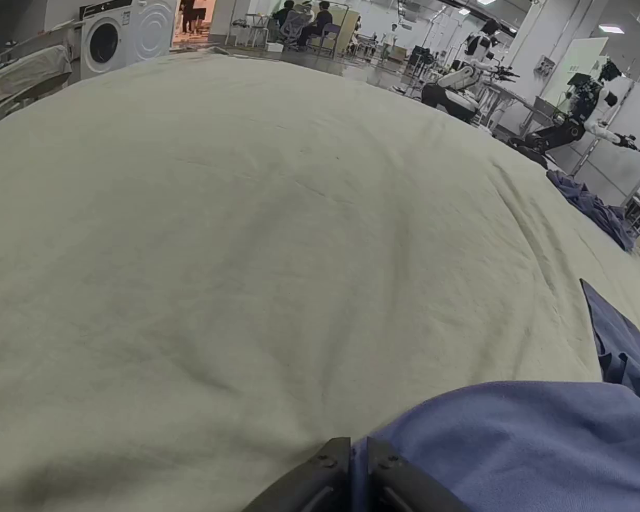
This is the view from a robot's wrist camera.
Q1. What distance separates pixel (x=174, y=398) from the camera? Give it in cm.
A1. 8.9

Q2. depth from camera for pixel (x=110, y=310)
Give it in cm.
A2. 10.8

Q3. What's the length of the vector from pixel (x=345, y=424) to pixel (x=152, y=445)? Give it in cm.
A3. 7.0

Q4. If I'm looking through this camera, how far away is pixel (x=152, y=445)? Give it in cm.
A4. 7.5

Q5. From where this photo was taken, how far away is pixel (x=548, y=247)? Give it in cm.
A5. 26.8

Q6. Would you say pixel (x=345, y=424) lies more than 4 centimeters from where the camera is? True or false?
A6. True

